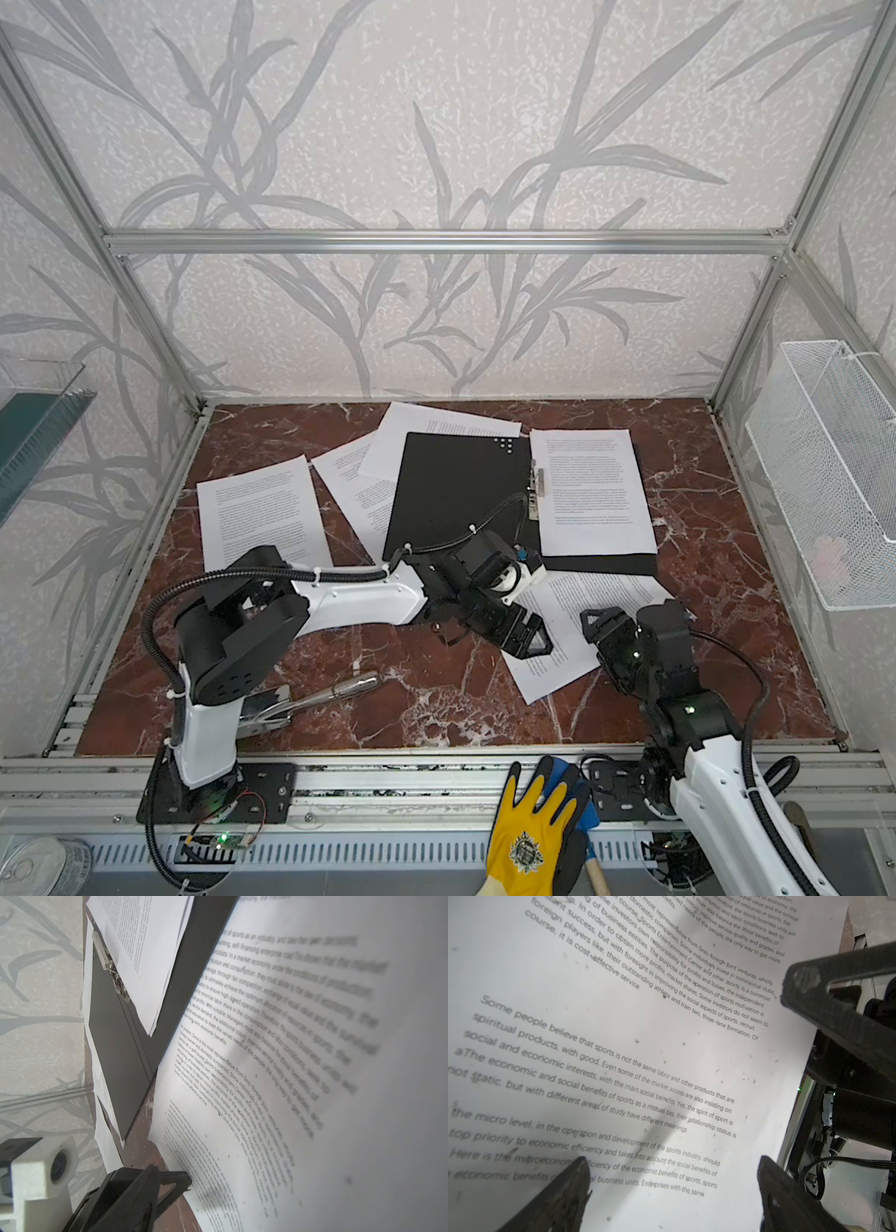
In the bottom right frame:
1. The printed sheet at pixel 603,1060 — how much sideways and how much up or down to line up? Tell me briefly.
Correction is 0.032 m left and 0.040 m up.
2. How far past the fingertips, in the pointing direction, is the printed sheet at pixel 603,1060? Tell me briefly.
Roughly 0.026 m.
